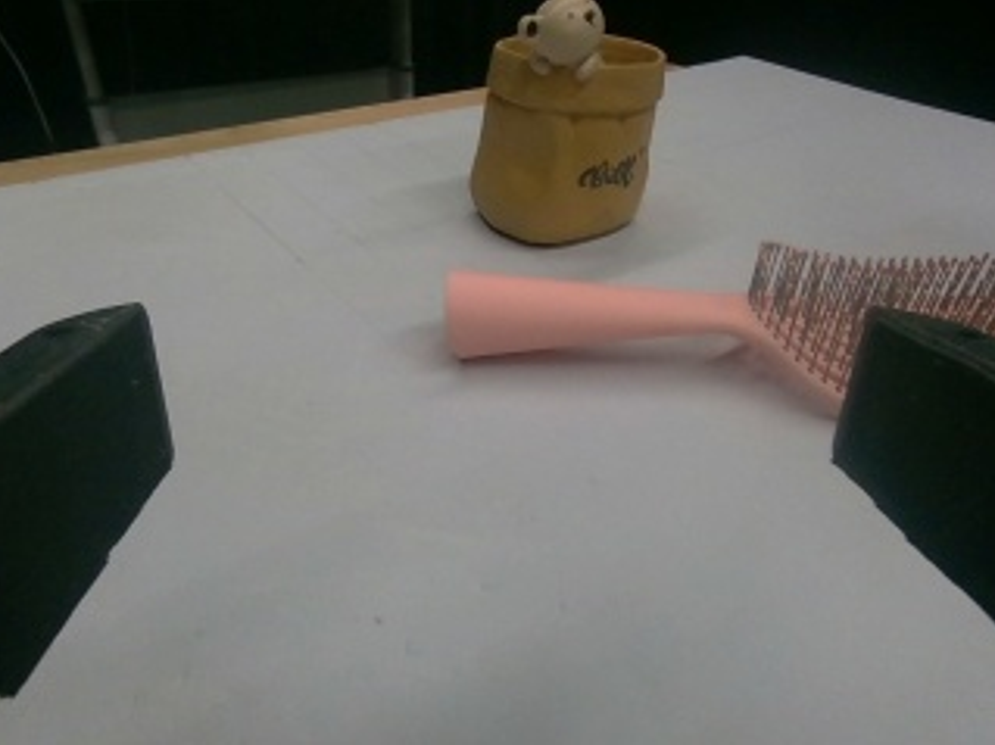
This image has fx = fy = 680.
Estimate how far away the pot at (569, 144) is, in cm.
30.0
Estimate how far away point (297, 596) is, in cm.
16.0
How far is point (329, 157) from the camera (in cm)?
39.2
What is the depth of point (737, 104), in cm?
51.7
